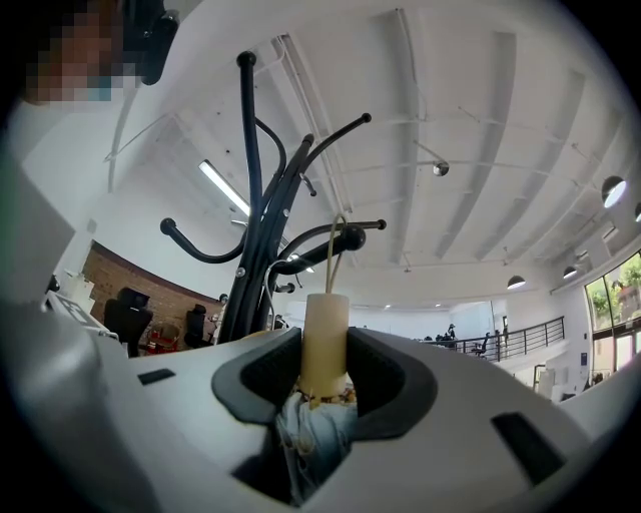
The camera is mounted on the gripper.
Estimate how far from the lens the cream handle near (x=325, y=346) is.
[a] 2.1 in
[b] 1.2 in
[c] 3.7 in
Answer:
[c]
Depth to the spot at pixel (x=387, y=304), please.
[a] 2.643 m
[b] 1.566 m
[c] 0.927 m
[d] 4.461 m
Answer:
[d]
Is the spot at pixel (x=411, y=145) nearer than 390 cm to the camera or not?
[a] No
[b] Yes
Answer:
[b]
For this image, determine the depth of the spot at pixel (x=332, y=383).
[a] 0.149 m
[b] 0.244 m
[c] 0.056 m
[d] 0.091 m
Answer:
[d]
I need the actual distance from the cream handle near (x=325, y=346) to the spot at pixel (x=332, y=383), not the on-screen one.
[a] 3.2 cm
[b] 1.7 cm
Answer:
[a]
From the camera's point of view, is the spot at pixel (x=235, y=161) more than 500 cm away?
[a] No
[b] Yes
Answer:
[a]
